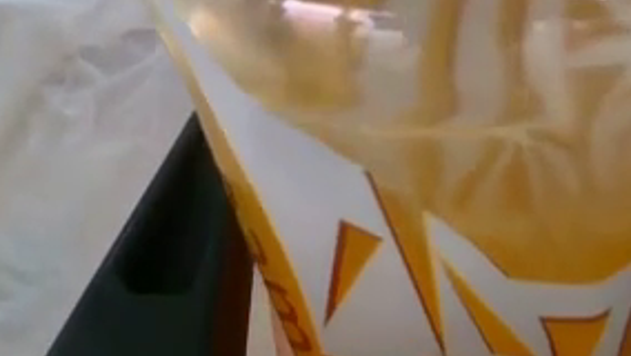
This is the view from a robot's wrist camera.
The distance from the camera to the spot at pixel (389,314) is 8.4 centimeters.
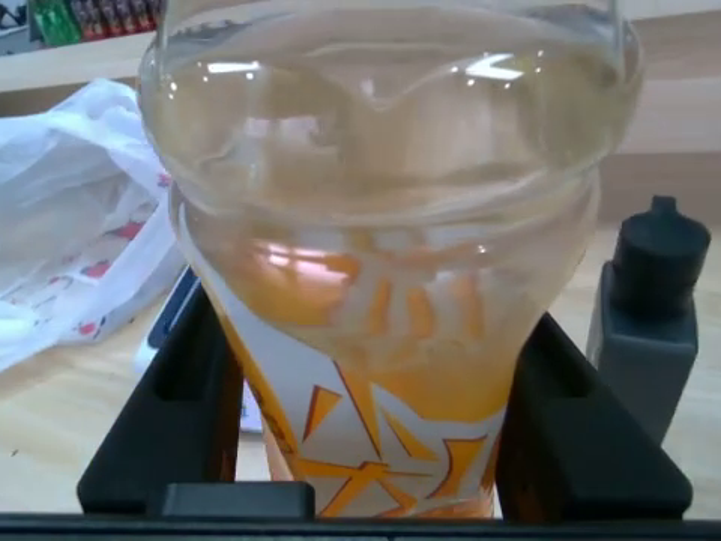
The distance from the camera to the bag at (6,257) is 55.2 centimeters.
